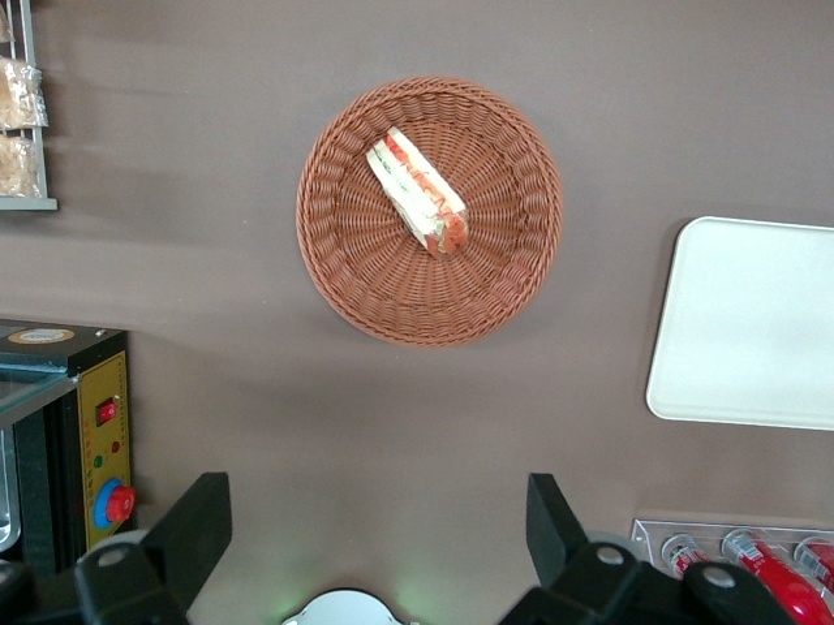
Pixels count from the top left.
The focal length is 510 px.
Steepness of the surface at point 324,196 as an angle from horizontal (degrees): 57°
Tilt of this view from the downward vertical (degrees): 12°
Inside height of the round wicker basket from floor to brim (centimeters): 4.6 centimeters
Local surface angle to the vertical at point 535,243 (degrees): 37°
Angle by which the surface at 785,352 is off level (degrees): 0°
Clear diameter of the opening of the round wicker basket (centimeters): 27.6 centimeters
